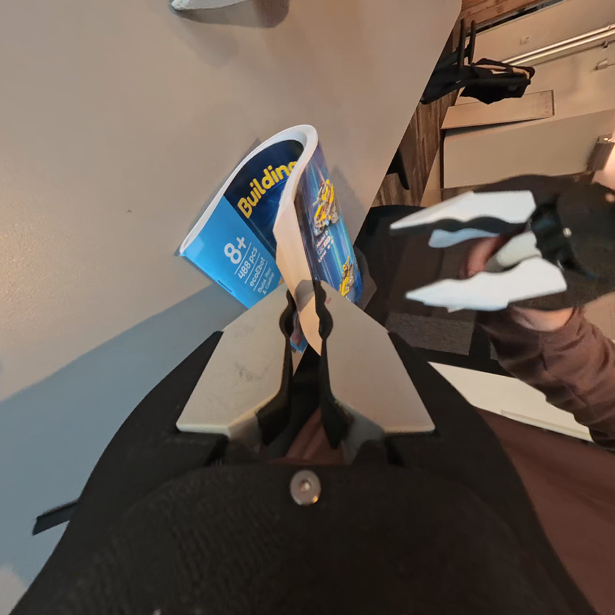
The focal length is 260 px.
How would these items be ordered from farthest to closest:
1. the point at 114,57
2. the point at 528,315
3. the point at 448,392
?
the point at 528,315, the point at 114,57, the point at 448,392

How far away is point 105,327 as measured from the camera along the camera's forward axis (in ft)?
0.35

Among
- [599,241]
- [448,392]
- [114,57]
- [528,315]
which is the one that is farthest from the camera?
[528,315]

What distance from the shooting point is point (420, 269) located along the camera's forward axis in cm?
76.5

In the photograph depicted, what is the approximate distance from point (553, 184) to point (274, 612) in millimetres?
270

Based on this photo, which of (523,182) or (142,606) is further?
(523,182)

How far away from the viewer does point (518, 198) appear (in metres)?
0.18

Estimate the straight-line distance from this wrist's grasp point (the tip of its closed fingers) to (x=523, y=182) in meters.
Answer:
0.18

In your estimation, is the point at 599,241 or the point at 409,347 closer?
the point at 409,347

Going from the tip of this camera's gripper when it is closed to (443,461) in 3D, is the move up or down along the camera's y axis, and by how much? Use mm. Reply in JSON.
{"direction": "down", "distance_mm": 49}

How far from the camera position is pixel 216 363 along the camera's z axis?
0.270 feet

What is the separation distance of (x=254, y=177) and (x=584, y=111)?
5.92m

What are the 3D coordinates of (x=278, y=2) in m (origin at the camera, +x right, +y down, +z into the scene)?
(-0.018, -0.192, 0.162)

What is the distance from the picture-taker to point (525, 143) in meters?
4.11

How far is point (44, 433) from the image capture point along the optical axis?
94 mm

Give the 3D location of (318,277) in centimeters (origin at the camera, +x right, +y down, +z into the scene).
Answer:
(0.6, -1.7, 14.5)

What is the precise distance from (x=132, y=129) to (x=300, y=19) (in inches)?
6.43

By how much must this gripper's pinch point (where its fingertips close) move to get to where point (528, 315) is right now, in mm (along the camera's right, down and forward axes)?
(193, 22, 73)

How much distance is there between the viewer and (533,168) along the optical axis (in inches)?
169.49

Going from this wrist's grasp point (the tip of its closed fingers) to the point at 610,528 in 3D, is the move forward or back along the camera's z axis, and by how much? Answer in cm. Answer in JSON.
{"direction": "forward", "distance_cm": 2.1}

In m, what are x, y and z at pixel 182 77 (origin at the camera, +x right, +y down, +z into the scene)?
(-0.058, -0.106, 0.119)

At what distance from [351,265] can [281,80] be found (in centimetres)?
13.1

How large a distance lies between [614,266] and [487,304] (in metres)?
0.08

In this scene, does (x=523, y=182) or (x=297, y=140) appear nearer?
(x=297, y=140)

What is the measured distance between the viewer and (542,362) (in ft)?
0.88

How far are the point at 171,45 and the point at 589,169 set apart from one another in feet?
19.94

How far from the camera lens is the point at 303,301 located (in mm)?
135
